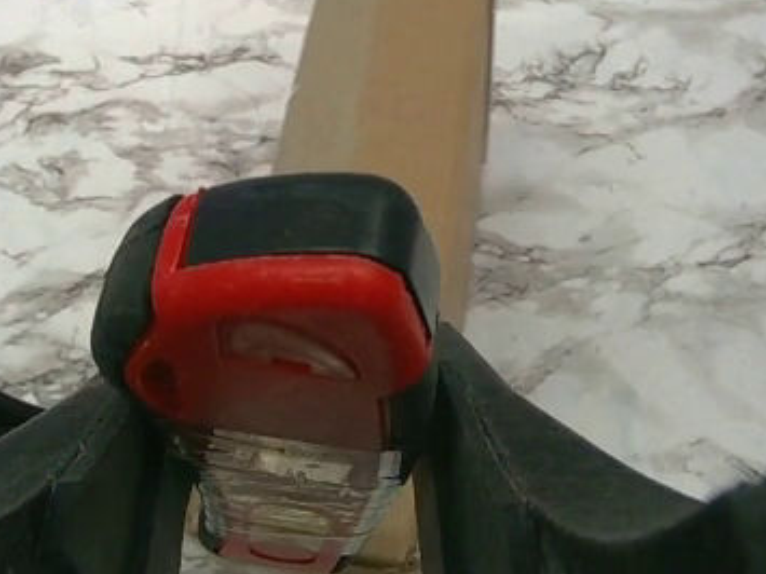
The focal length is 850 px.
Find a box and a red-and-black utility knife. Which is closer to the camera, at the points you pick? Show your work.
Box: at (391, 83), depth ≈ 29.3 cm
Red-and-black utility knife: at (266, 313), depth ≈ 8.8 cm
Depths: 8.8 < 29.3
Closer to the camera: red-and-black utility knife
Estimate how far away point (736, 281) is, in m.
0.45
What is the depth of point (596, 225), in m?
0.47
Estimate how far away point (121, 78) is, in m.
0.54
